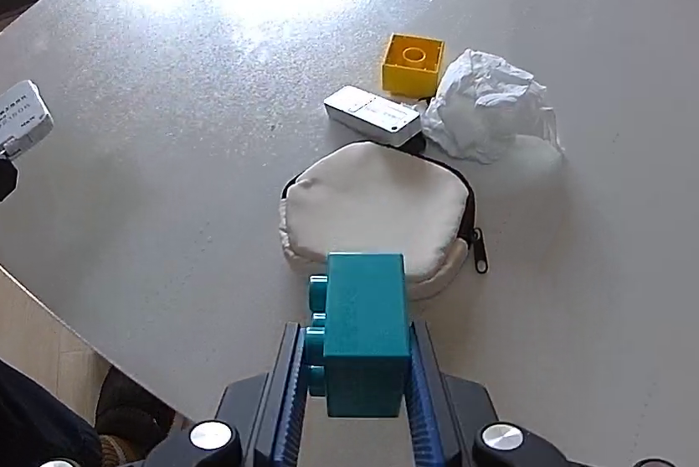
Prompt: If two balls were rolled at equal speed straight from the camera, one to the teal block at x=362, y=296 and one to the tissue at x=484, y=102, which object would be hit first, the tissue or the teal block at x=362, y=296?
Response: the teal block

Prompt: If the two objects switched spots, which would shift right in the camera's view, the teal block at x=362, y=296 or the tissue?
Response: the teal block

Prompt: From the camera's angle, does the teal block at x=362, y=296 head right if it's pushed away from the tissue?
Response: no

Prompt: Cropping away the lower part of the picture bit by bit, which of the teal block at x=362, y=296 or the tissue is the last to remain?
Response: the tissue

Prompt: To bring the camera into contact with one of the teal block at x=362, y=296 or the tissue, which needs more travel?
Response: the tissue

